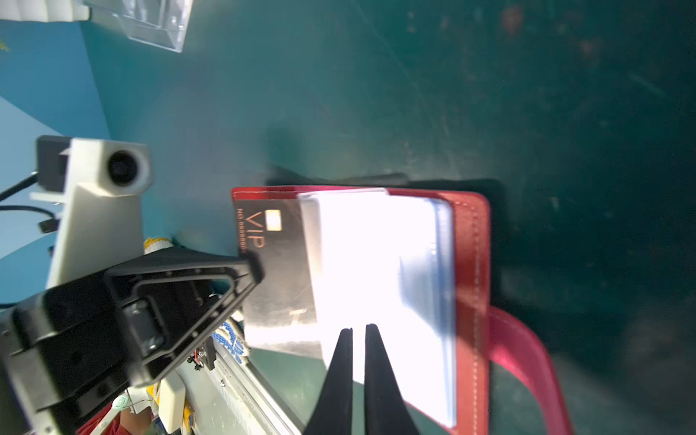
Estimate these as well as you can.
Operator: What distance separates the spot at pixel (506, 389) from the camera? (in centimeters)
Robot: Its depth is about 9.3cm.
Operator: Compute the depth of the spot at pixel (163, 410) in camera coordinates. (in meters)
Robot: Maybe 0.620m.
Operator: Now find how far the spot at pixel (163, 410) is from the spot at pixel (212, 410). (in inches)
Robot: It's about 11.9in.
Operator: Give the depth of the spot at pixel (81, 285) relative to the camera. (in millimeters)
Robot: Looks like 123mm.
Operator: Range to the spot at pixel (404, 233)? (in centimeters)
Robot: That's 9.7cm.
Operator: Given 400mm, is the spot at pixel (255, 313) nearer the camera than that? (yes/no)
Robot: yes
